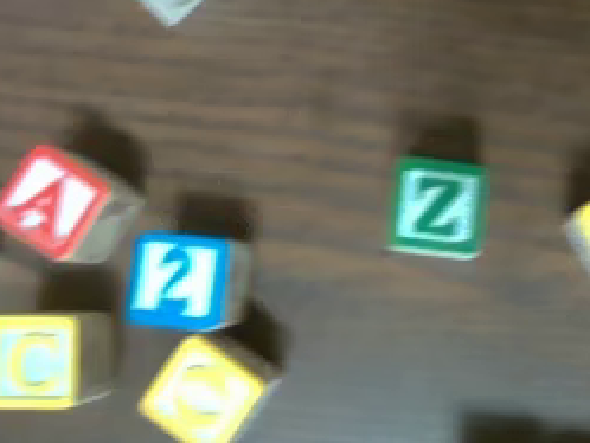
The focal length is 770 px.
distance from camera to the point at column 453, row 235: 24.7 cm
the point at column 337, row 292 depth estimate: 28.2 cm
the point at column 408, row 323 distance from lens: 27.7 cm
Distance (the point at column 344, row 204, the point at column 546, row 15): 10.2 cm
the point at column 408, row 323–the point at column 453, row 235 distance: 4.5 cm
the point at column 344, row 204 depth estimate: 28.4 cm
